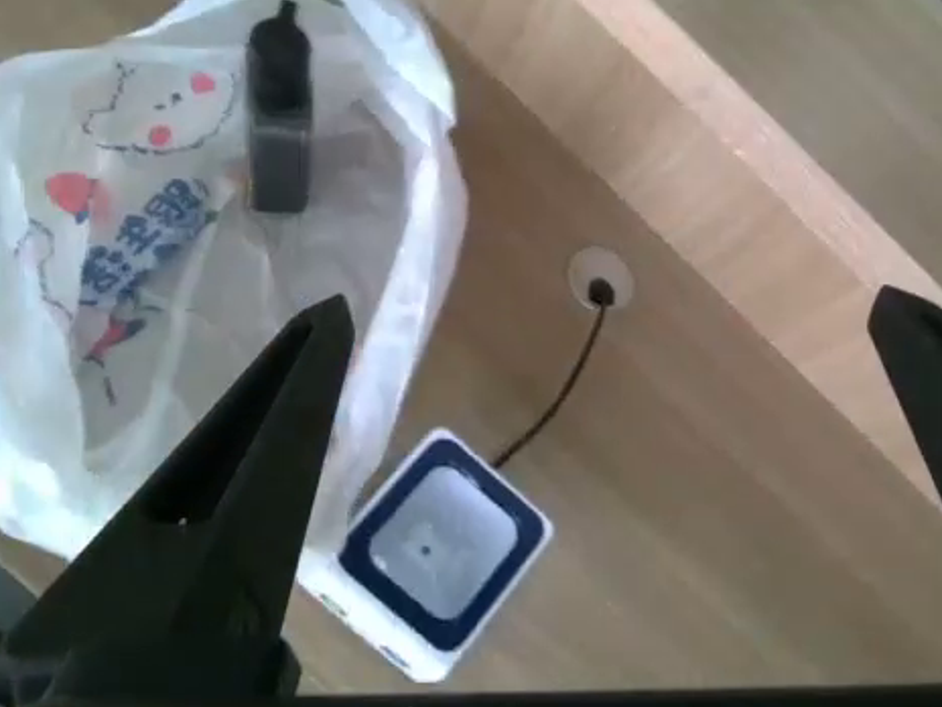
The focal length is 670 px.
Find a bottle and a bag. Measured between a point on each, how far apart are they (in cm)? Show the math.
Bottle: pixel (277, 106), depth ~ 36.6 cm
Bag: pixel (90, 350), depth ~ 38.2 cm
Gap across the image ~ 17.9 cm
Depth gap = 38.2 - 36.6 = 1.6 cm
Distance = sqrt(gap across the image**2 + depth gap**2) = sqrt(17.9**2 + 1.6**2) = 18.0 cm
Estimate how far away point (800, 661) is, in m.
0.494
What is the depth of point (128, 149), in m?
0.400
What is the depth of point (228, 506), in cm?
7.5
